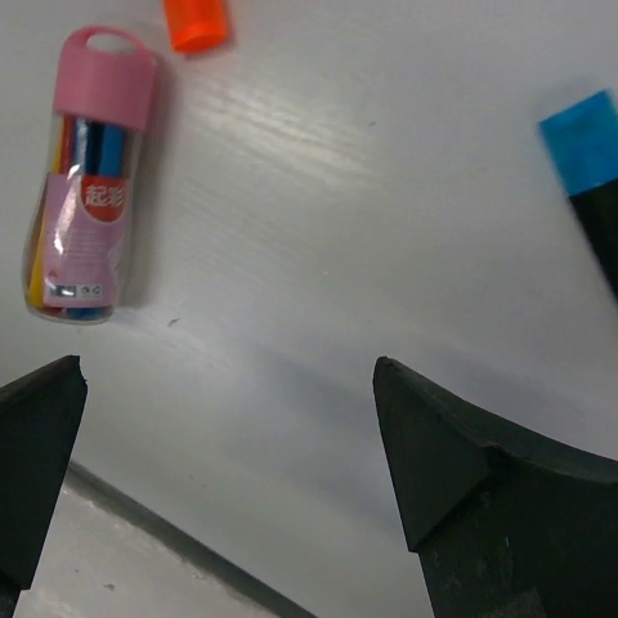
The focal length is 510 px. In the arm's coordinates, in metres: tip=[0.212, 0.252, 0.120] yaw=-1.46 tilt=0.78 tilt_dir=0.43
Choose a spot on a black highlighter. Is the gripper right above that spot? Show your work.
Black highlighter: at (598, 161)
Where the gripper would land: (298, 316)
Offset right in the image ≈ 0.118 m
Offset up in the image ≈ 0.067 m
Image right, in the arm's axes = (cos(yaw), sin(yaw)) = (cos(-1.46), sin(-1.46)) = (0.111, -0.994)
Image up, in the arm's axes = (-sin(yaw), cos(yaw)) = (0.994, 0.111)
Move = offset right × image right + offset up × image up = 0.118 × (0.111, -0.994) + 0.067 × (0.994, 0.111) = (0.080, -0.110) m
Goal = tip + move = (0.212, 0.252) + (0.080, -0.110) = (0.292, 0.142) m
Distance to move = √(0.080² + (-0.110)²) = 0.136 m
Lined up (within 0.02 m)? 0.136 ≥ 0.02, so no
